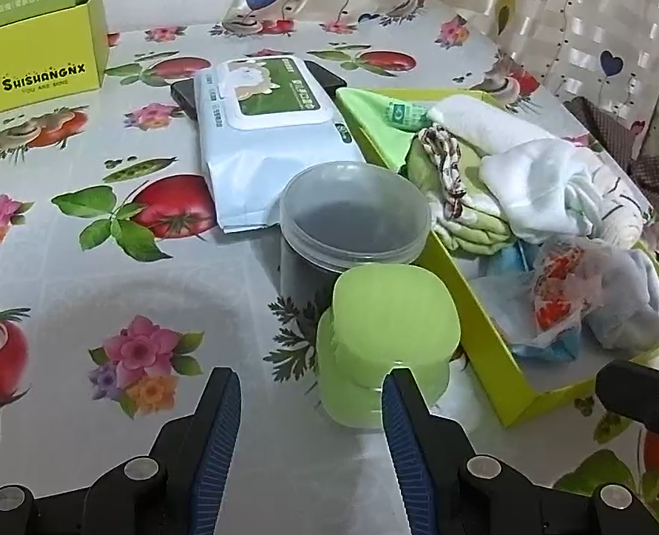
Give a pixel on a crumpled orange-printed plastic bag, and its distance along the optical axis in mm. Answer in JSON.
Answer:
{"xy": [561, 288], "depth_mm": 184}

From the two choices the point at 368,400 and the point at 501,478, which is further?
the point at 368,400

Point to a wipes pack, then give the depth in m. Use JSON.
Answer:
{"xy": [265, 133], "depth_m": 0.245}

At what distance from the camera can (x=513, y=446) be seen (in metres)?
0.192

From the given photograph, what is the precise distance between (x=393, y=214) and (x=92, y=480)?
184 millimetres

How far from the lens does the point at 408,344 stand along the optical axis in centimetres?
15.6

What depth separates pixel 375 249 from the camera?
8.08 inches

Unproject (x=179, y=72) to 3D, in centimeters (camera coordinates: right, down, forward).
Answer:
(-16.1, -21.3, 44.2)

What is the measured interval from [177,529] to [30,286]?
0.221 metres

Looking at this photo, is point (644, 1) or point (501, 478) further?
point (644, 1)

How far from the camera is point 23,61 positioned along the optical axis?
1.141 feet

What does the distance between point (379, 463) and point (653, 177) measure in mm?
638

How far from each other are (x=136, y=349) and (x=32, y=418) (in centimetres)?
6.4

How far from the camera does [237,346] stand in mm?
218

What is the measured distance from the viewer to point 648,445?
0.192 metres

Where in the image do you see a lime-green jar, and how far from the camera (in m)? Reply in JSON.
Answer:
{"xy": [387, 347], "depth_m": 0.155}

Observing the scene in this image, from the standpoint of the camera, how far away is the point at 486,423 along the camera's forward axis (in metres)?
0.201

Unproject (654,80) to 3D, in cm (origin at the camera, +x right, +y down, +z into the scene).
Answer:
(63.6, -35.9, 66.3)

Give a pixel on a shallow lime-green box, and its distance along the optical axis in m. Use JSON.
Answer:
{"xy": [491, 347], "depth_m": 0.200}

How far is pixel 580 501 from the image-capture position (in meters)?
0.071

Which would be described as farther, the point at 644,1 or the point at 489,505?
the point at 644,1
